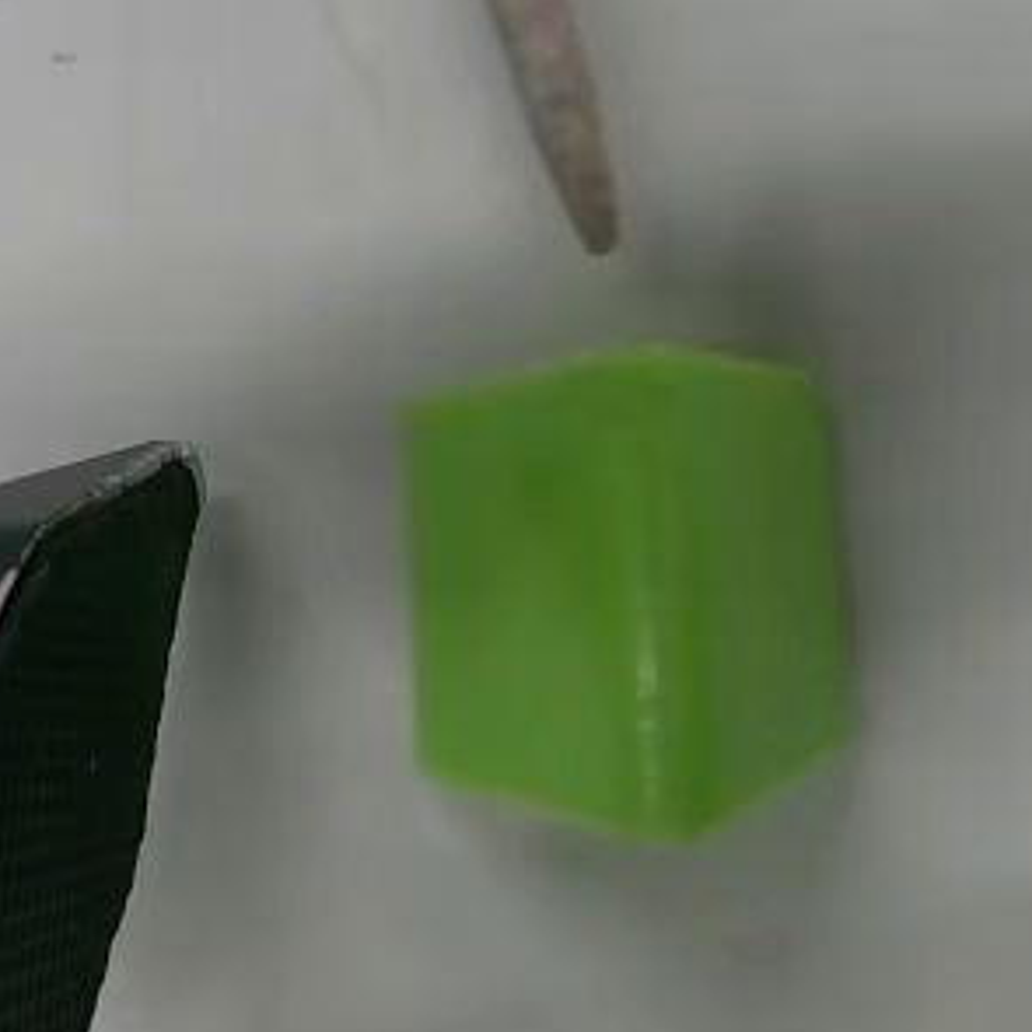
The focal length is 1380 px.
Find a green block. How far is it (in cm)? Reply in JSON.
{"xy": [620, 516], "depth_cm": 8.1}
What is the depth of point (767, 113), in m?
0.110
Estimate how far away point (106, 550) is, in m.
0.082
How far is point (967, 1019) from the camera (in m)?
0.101
